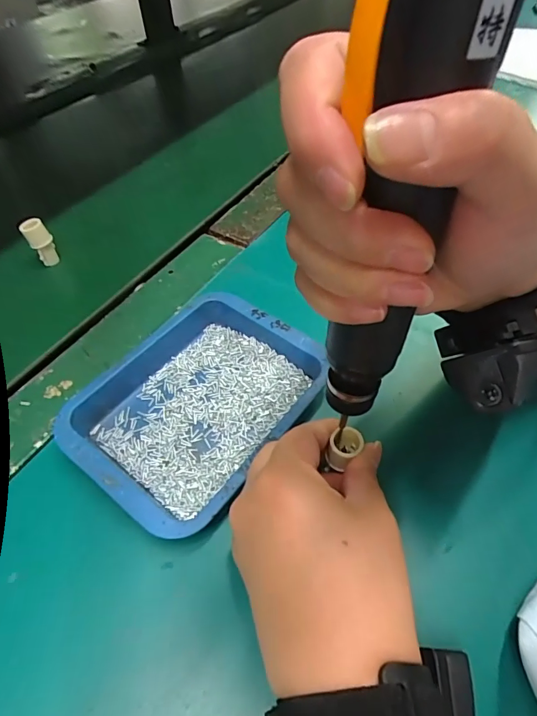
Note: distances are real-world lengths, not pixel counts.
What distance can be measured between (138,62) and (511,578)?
81.9 cm

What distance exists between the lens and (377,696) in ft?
0.466

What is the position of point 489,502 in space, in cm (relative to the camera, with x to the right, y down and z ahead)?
(13.4, 8.8, 26.1)

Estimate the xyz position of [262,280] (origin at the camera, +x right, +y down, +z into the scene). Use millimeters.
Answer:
(-5, -68, 373)

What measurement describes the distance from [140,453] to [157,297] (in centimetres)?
14.2

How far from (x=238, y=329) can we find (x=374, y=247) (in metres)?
0.204

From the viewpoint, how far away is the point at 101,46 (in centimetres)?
79.3

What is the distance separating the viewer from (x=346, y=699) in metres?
0.144

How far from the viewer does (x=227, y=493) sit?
0.777 ft

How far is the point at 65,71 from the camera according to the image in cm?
65.5

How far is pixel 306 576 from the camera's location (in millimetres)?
164

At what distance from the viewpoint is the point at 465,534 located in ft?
0.817

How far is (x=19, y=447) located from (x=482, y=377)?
0.890ft

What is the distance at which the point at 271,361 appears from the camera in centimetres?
30.8

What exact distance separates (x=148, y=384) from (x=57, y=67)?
0.642 m

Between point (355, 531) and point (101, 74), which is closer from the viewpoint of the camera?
point (355, 531)

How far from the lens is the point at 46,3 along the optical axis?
1779 mm

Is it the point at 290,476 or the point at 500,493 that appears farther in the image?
the point at 500,493

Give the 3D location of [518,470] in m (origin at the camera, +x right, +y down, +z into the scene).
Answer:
(0.159, 0.071, 0.272)

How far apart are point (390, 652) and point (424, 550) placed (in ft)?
0.338

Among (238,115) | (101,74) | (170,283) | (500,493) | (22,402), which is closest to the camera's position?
(500,493)

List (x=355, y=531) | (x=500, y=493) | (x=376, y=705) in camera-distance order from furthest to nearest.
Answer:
(x=500, y=493) > (x=355, y=531) > (x=376, y=705)

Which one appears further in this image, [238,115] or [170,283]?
[238,115]
